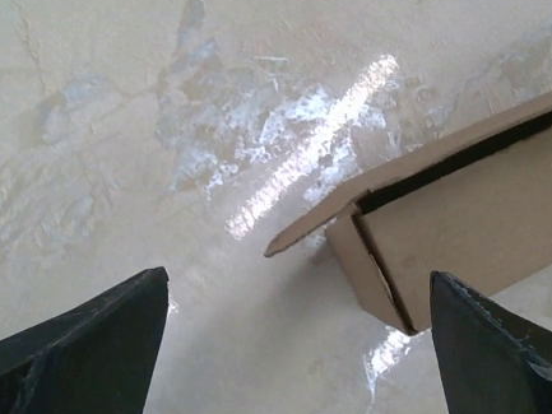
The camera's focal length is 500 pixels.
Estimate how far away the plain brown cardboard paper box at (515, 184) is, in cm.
19.6
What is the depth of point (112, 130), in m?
0.277
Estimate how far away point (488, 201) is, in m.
0.192
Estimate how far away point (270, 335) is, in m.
0.268
